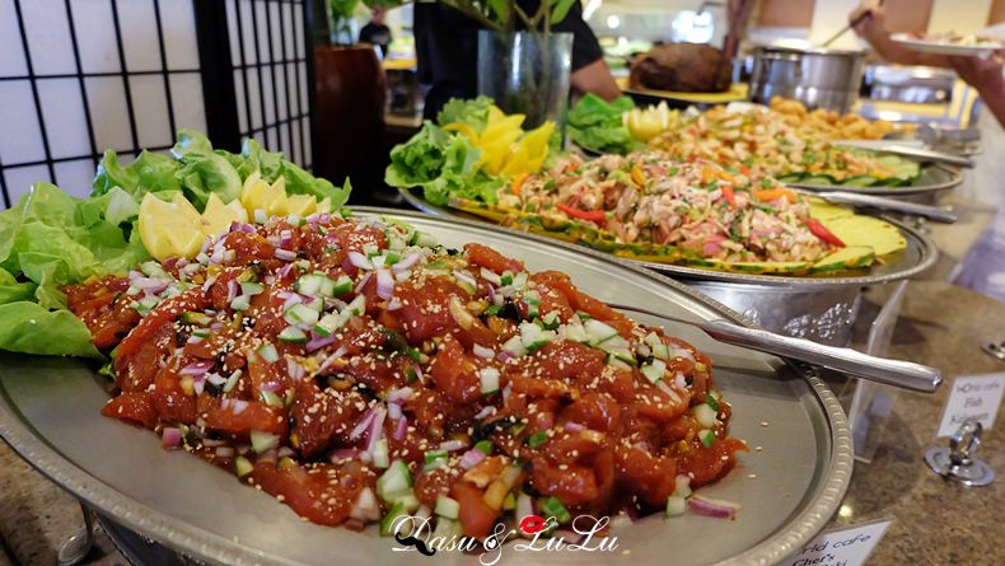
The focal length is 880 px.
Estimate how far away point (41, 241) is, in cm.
59.5
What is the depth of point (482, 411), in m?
0.489
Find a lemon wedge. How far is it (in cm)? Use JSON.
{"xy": [169, 228], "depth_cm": 61.9}
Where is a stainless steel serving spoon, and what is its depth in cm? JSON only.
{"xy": [814, 354], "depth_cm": 52.4}
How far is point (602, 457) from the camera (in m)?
0.461
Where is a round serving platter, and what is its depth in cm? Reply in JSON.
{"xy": [873, 276], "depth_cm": 72.1}
